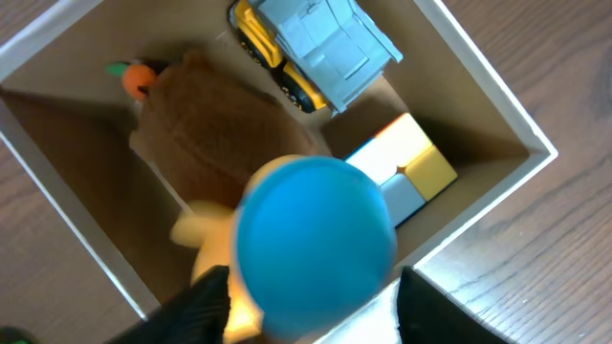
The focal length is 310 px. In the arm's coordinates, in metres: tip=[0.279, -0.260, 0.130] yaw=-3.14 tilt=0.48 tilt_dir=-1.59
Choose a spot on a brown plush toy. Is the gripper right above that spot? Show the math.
Brown plush toy: at (217, 128)
Spot straight below the gripper: (304, 282)
Error right in the picture ~ -0.043 m
Error up in the picture ~ 0.056 m
Picture right, in the arm's axes = (cos(yaw), sin(yaw)) = (cos(-3.14), sin(-3.14)) = (-1.000, -0.002)
Picture up, in the arm's axes = (-sin(yaw), cos(yaw)) = (0.002, -1.000)
Move = error right * picture right + error up * picture up = -0.043 * (-1.000, -0.002) + 0.056 * (0.002, -1.000) = (0.043, -0.056) m
Target = tip + move = (0.279, -0.260) + (0.043, -0.056) = (0.322, -0.316) m
Distance to move = sqrt(0.043**2 + (-0.056)**2) = 0.071 m
Lined up (within 0.02 m)? 0.071 >= 0.02, so no
